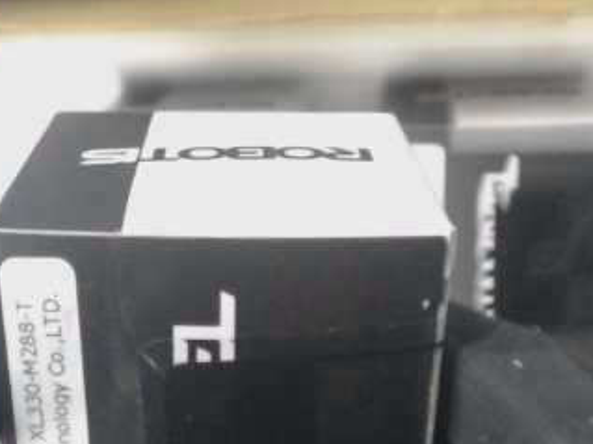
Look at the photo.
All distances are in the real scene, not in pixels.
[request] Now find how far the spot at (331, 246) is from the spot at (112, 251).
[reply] 21 millimeters
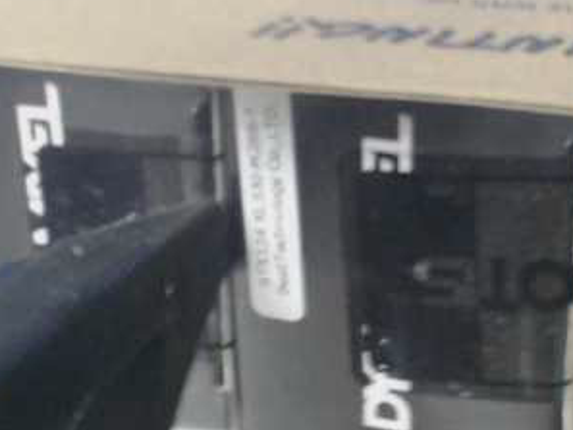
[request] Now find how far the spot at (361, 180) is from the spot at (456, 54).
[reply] 21 millimeters
